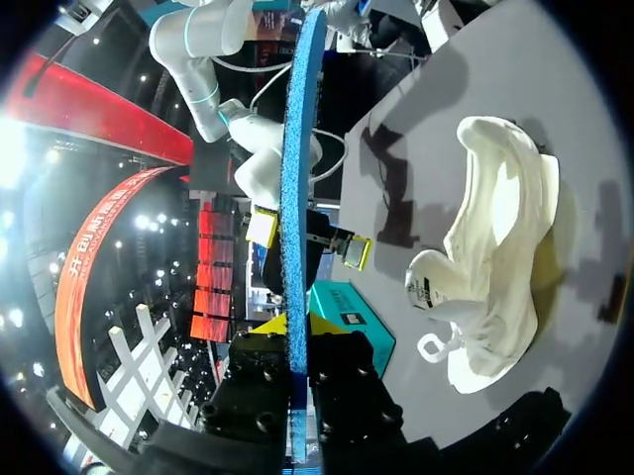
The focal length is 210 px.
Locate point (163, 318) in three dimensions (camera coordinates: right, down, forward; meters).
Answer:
(-4.050, 2.255, 4.468)

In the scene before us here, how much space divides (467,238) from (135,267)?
220.91 inches

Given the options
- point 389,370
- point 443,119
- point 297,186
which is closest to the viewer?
point 297,186

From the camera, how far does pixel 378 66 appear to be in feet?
5.802

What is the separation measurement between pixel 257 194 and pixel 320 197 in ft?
6.453

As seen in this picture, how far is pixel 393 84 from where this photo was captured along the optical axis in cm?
153.3

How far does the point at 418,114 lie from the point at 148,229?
5.591 meters

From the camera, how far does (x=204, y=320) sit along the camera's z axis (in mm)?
5592

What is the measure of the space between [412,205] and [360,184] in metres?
0.339

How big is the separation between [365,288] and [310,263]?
403 mm

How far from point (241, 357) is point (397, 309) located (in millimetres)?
418

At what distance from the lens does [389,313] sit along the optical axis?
1.452ft

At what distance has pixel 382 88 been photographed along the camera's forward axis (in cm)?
176.7

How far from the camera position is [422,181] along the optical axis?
354 millimetres

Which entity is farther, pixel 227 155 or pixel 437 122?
pixel 227 155

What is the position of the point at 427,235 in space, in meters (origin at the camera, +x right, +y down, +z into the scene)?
(0.213, -0.004, 0.339)

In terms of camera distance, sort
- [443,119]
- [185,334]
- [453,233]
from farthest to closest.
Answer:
[185,334] > [443,119] > [453,233]

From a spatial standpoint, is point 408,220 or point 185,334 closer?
point 408,220

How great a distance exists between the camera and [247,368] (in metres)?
0.066

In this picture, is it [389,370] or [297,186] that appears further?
[389,370]

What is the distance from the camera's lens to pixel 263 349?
75mm

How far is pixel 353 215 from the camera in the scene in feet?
2.501

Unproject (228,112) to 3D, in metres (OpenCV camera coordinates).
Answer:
(-0.206, -0.315, 0.434)
